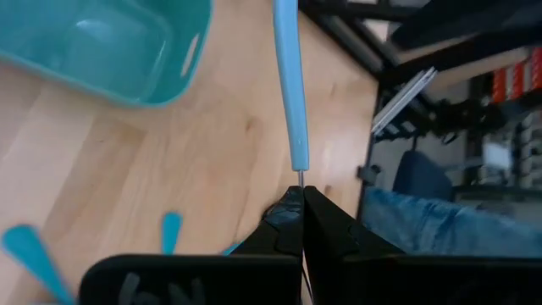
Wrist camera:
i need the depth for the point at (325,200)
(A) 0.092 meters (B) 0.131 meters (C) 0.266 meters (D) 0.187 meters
A
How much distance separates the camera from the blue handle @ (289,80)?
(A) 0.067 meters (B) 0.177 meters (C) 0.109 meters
C
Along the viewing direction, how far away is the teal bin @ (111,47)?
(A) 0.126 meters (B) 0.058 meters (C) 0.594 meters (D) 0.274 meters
D
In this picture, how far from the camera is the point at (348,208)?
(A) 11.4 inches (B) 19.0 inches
B
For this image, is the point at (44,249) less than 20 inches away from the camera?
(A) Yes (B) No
A
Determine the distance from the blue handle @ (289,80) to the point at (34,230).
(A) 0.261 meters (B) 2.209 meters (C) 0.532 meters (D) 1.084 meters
A
